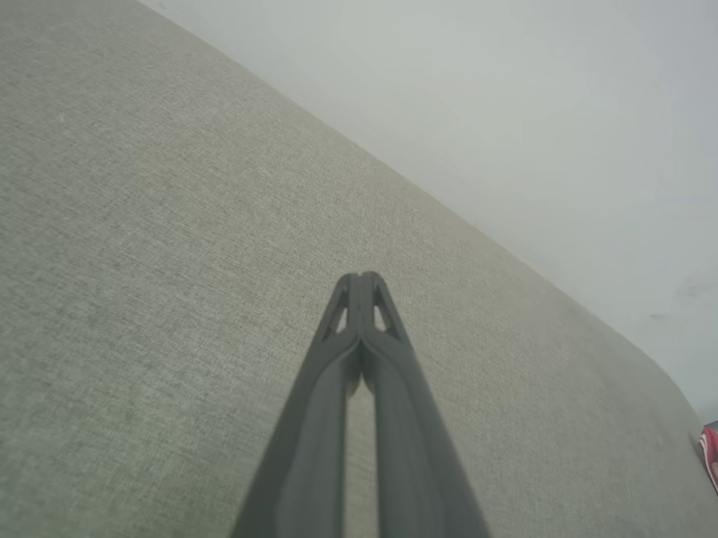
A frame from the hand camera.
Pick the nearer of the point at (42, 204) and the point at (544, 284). the point at (42, 204)
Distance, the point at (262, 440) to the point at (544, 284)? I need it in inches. 16.9in
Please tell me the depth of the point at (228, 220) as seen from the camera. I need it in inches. 9.3in
